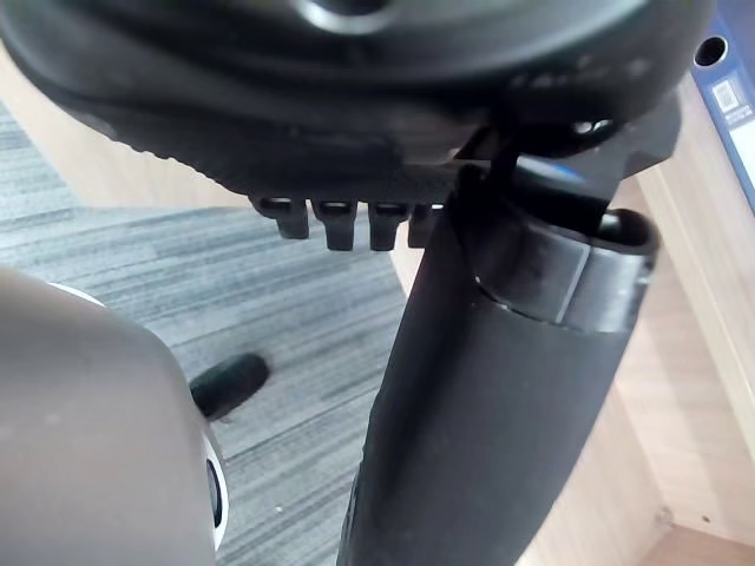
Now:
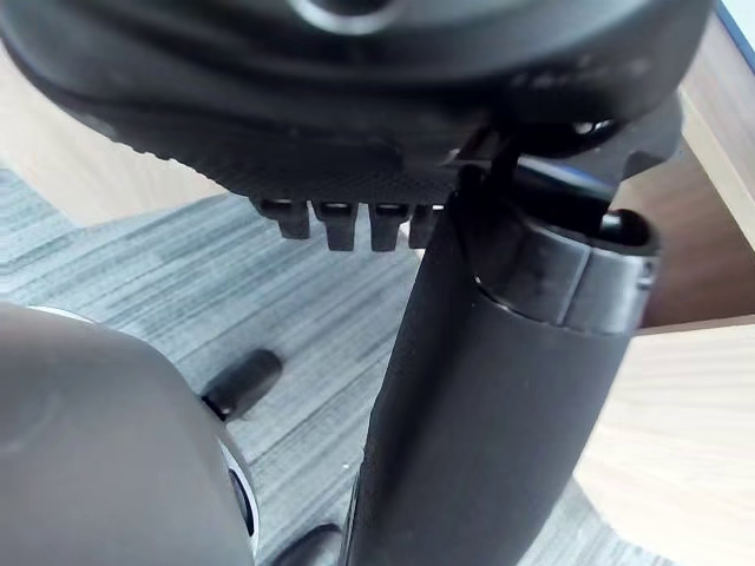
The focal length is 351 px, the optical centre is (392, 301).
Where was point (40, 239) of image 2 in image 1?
[45, 207]
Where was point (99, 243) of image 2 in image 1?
[101, 224]
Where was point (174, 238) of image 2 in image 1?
[174, 236]
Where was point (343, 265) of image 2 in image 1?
[333, 301]
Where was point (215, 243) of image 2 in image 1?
[213, 250]
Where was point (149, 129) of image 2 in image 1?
on the gripper
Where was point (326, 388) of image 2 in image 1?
[281, 420]
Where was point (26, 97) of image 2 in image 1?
hidden
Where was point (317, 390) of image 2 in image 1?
[272, 421]
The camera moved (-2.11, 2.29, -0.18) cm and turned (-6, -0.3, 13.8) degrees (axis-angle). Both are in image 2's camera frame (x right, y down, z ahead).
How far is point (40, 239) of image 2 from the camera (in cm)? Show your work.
Same point in image 1: (45, 207)
Lens distortion: small
Without the rotation = (45, 207) rotated by (6, 0.3, -13.8) degrees = (24, 255)
Shift in x = 24 - 40 = -16 px
Pixels from centre = 24 - 392 = -368 px
Depth = (focal length * move right - pixels from centre * move ahead) / shift = (351 * (-2.11) - (-368) * (-0.18)) / (-16) = (-740.61 - 66.24) / (-16) = -806.85 / (-16) = 50.4 cm
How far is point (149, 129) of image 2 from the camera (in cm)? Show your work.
Same point in image 1: it moves with the camera, so can't triangulate
Depth by eye ≈ 5.1 cm
